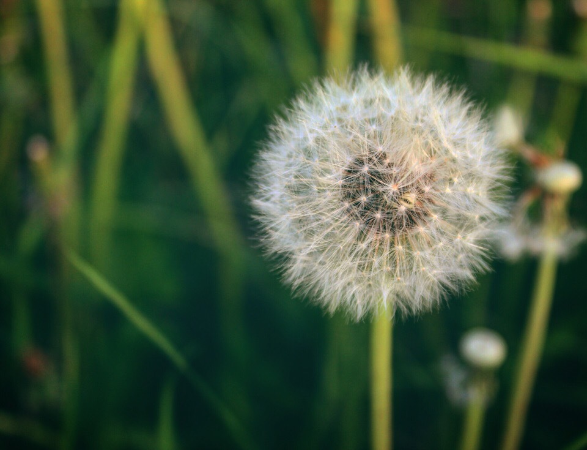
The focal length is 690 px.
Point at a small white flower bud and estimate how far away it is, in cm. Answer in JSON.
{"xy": [560, 177], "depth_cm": 13.6}
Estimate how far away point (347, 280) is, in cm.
12.7
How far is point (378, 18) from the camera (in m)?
0.183
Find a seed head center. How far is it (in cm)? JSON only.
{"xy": [382, 196], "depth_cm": 12.8}
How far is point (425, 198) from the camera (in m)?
0.128
